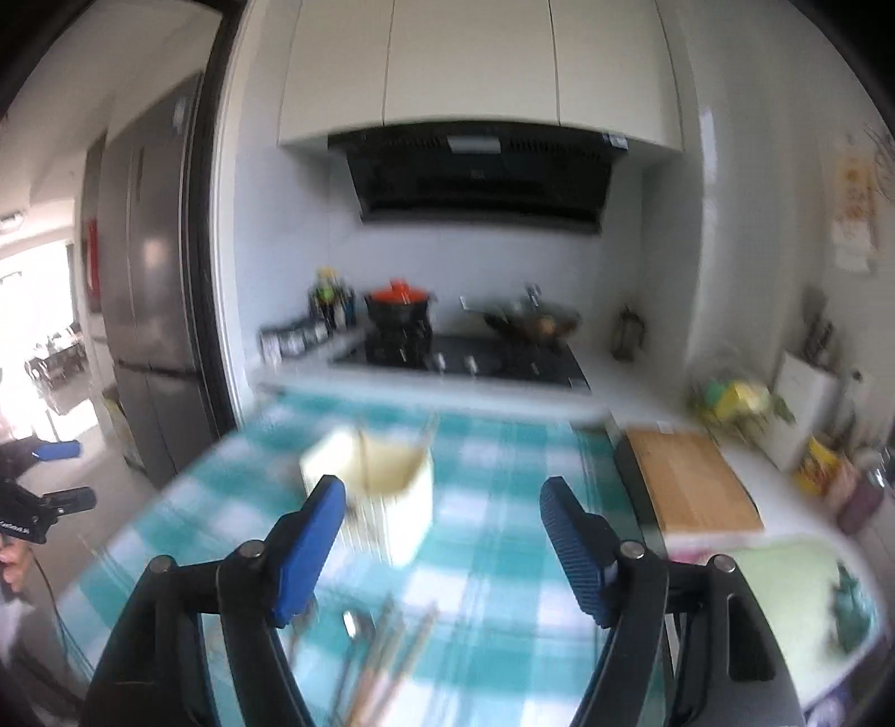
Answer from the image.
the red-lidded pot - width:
7.9 inches.
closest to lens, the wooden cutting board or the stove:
The wooden cutting board.
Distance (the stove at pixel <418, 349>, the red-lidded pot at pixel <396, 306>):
6.4 inches.
